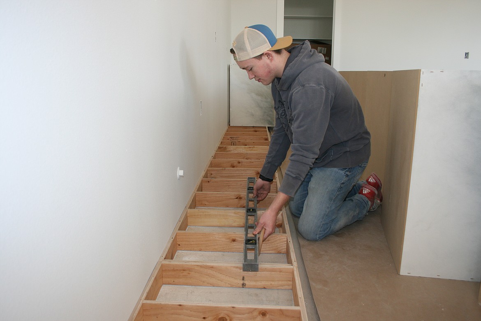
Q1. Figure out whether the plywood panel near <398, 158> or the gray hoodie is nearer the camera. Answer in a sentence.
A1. Checking the gray hoodie against the plywood panel near <398, 158>, the one with less depth is the gray hoodie.

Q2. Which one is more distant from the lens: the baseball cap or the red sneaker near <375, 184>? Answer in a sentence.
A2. Between the baseball cap and the red sneaker near <375, 184>, the object deeper in the scene is the red sneaker.

